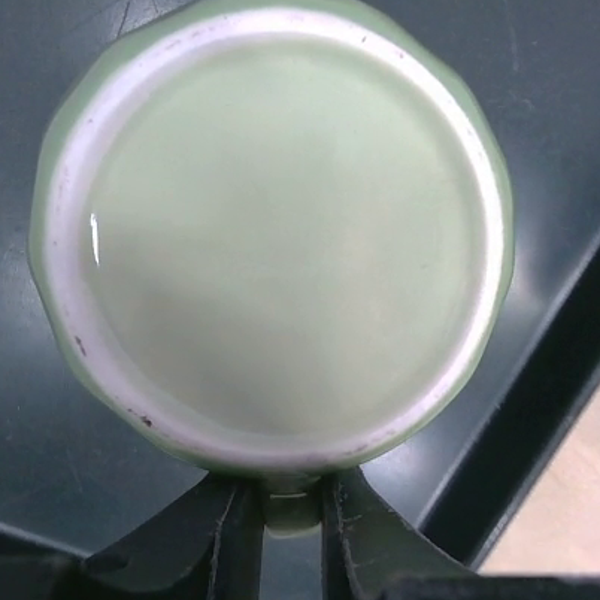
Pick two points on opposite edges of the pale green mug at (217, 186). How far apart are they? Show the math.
Physical size ≈ 7.8 cm
Endpoints: (85, 76), (460, 390)
Size in the image = √((460 - 85)² + (390 - 76)²) = 489 px
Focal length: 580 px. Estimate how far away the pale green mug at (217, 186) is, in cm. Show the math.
Depth = focal length · physical size / size in the image = 580 · 7.8 / 489 = 9.3 cm
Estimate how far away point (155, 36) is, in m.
0.082
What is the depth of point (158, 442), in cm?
9.7
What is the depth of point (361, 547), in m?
0.078
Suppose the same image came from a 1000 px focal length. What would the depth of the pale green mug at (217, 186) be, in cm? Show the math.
Depth = focal length · physical size / size in the image = 1000 · 7.8 / 489 = 16.0 cm
